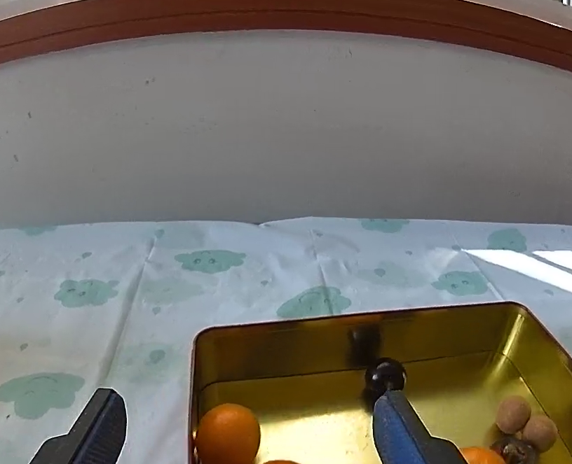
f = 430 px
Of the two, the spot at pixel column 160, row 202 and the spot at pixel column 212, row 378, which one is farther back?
the spot at pixel column 160, row 202
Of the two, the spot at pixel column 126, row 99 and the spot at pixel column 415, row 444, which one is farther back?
the spot at pixel column 126, row 99
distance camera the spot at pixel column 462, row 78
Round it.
0.55 metres
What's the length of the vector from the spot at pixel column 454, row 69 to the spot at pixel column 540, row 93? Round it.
0.16 metres
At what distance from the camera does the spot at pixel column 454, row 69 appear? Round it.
0.55 metres
